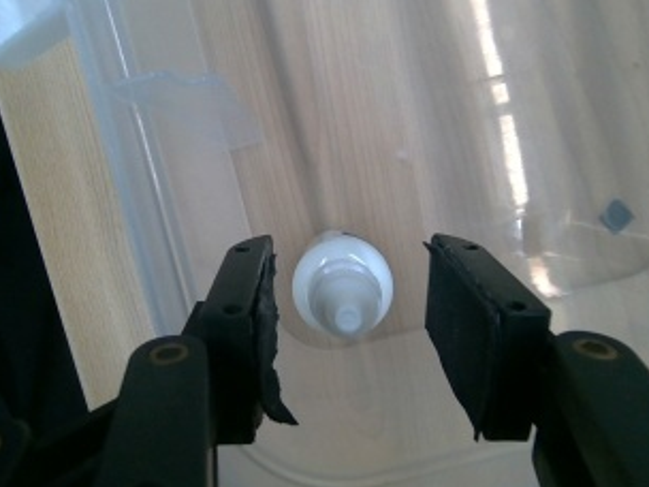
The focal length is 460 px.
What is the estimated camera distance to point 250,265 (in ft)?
0.297

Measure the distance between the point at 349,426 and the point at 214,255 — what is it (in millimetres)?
93

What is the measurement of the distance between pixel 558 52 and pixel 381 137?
0.079 meters

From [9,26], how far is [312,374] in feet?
0.519

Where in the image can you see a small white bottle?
(342, 289)

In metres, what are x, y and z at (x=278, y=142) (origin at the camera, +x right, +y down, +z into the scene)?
(-0.019, -0.041, 0.189)

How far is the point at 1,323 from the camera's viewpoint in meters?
0.237

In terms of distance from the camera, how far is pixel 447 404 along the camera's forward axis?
0.658 ft

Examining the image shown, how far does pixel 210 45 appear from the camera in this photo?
0.184 meters

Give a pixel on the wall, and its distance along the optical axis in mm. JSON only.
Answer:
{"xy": [146, 240], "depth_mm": 191}

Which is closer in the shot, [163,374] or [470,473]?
[163,374]

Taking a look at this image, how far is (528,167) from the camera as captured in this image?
19.1cm

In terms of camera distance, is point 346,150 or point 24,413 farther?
point 24,413

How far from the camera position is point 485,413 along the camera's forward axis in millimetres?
78

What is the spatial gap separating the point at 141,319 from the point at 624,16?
233mm

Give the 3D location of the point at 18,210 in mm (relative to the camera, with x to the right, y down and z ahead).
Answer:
(-162, -18, 239)

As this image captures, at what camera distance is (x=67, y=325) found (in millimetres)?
194

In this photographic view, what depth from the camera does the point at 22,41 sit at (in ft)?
0.369
